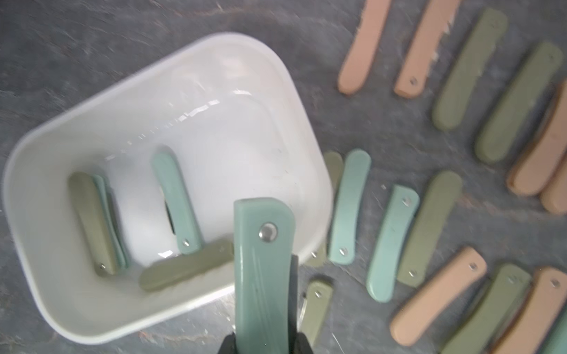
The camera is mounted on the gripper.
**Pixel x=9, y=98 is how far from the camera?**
23.8 cm

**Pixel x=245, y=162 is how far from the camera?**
22.6 cm

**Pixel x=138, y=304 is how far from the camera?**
20.9 cm

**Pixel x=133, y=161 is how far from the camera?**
22.9 cm

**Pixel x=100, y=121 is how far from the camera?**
18.2 cm

